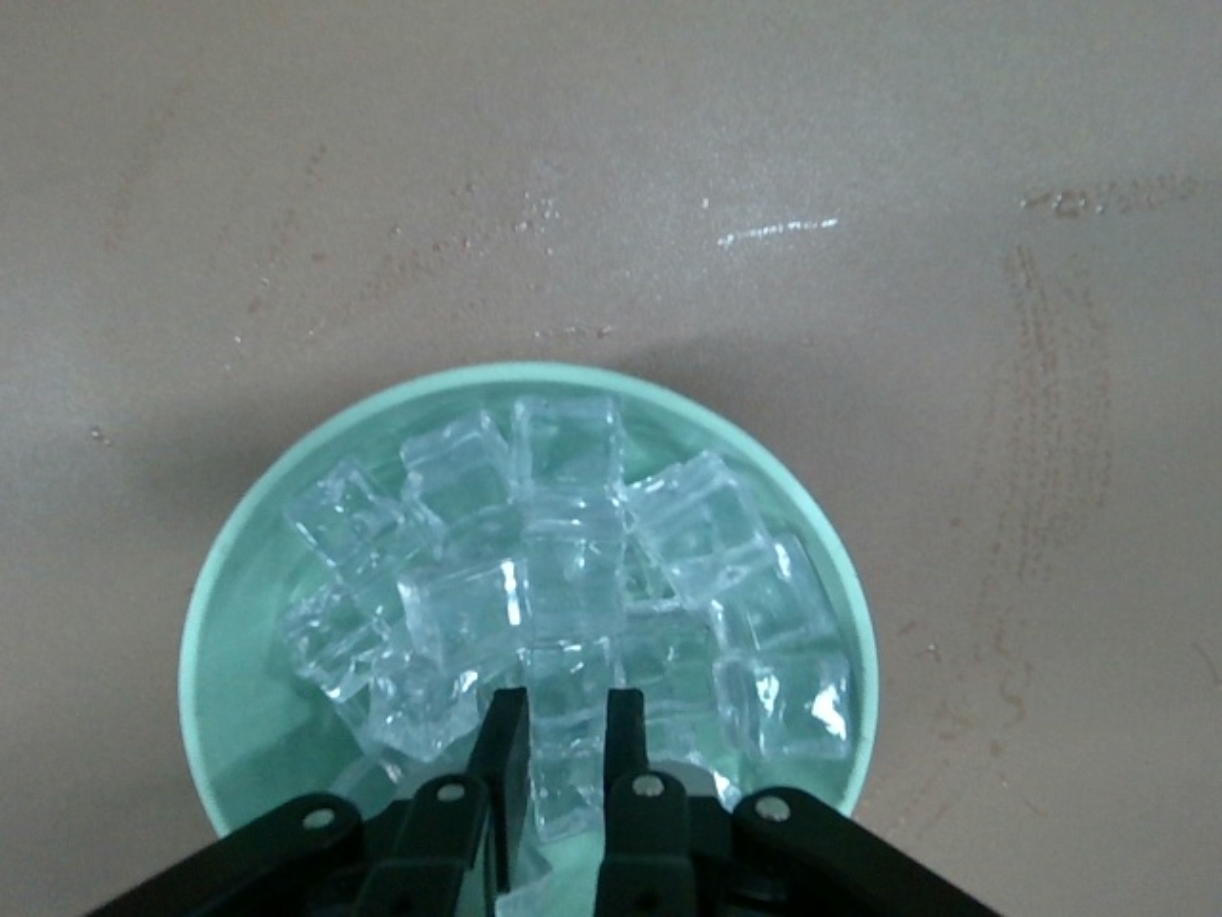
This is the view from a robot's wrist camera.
> Measure the width of the ice at <783, 702> from the image. Reply in plain English.
Somewhere near 2.7 cm.
> Tell me how far it is between the ice at <783, 702> and the pale green round dish at <264, 740>. Reply in plain English.
About 11.0 cm apart.
> The pale green round dish — depth? Reply in plain English.
15.4 cm, roughly.
